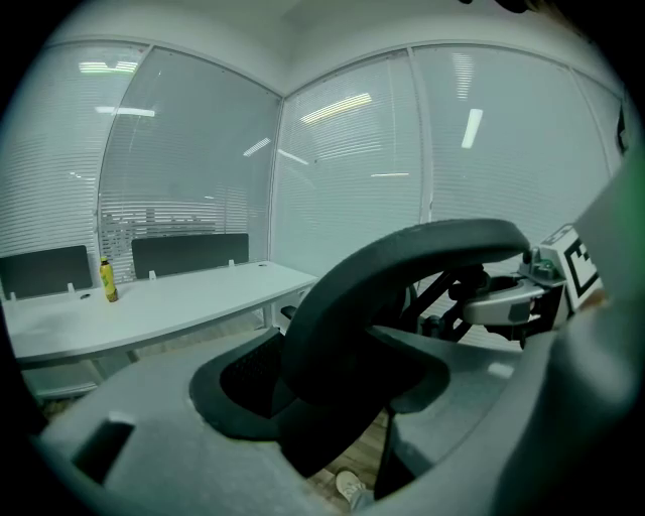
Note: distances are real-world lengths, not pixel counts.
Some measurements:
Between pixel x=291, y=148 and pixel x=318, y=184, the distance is 47.8 cm.
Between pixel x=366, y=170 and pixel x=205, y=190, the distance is 105.0 cm.
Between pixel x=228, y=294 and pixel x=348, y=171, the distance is 94.8 cm.
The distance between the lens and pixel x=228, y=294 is 66.0 cm.
